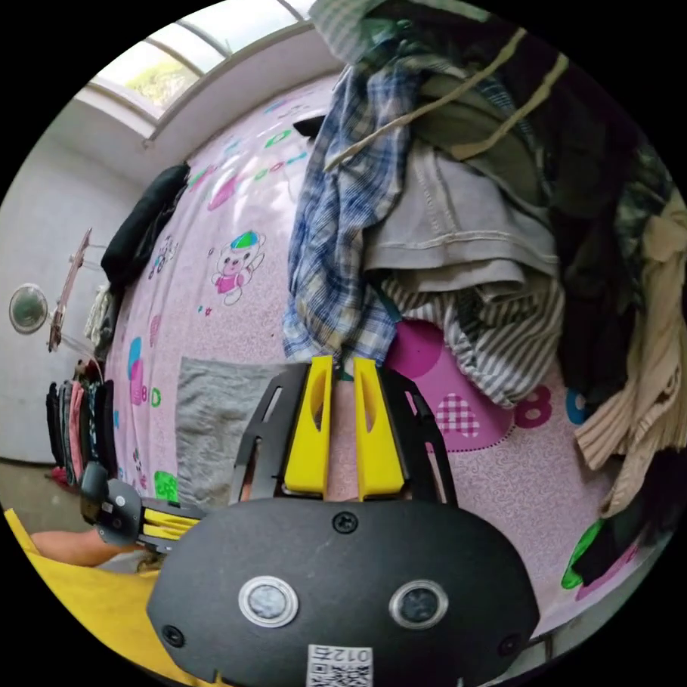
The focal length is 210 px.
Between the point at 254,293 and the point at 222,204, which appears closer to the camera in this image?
the point at 254,293

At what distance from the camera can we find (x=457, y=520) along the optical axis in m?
0.039

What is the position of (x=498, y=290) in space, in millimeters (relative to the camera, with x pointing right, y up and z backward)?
(102, 36, -116)

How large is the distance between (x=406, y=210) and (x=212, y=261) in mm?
361

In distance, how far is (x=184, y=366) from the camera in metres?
0.298

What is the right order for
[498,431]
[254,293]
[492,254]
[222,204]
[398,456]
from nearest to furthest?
1. [398,456]
2. [492,254]
3. [498,431]
4. [254,293]
5. [222,204]

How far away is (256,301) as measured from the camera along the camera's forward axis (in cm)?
27.9

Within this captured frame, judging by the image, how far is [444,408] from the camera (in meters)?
0.174

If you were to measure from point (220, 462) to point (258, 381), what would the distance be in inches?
5.02

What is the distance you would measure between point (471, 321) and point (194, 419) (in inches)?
14.31

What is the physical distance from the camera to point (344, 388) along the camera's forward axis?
21.1cm

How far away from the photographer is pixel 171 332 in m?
0.358

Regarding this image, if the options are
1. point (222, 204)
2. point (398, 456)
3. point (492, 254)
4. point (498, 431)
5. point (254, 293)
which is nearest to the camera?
point (398, 456)

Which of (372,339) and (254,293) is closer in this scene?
(372,339)

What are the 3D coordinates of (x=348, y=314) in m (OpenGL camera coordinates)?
(0.004, 0.027, -0.199)

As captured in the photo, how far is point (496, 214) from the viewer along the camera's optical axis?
106 mm

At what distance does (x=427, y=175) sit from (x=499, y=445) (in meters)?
0.241

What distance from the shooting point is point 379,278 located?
20.7 centimetres

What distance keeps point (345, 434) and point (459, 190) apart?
0.766ft

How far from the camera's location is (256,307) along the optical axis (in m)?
0.277

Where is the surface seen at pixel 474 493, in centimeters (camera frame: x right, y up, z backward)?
(12.4, -13.7, -14.4)

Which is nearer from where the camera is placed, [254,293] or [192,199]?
[254,293]

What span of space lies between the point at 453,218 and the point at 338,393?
7.28 inches
